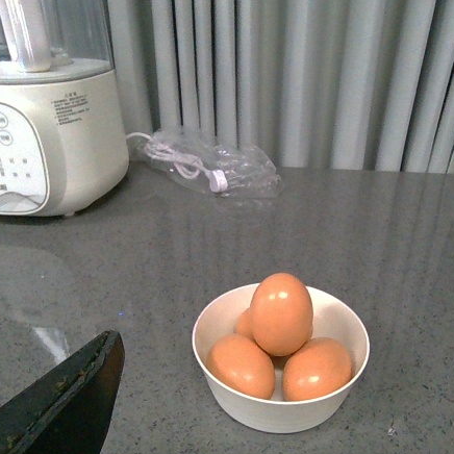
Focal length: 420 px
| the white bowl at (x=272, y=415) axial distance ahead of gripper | 0.090 m |
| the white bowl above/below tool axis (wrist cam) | down 0.138 m |
